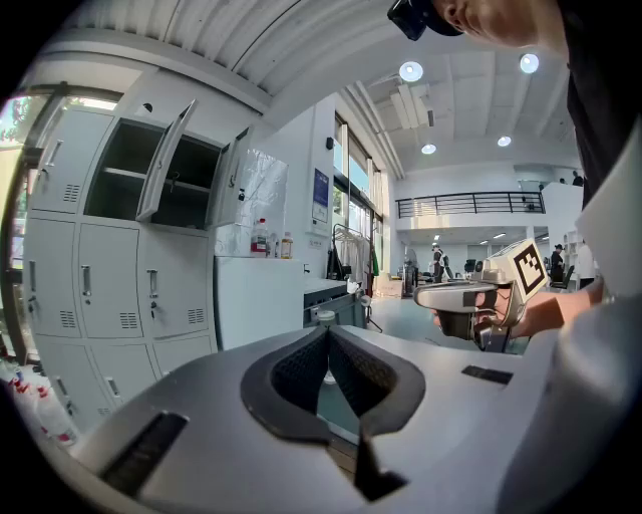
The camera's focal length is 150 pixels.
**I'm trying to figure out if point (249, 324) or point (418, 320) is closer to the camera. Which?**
Point (249, 324).

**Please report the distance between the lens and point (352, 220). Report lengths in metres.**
~3.26 metres.

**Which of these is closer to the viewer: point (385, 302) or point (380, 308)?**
Point (380, 308).

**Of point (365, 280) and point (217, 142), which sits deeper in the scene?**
Point (365, 280).

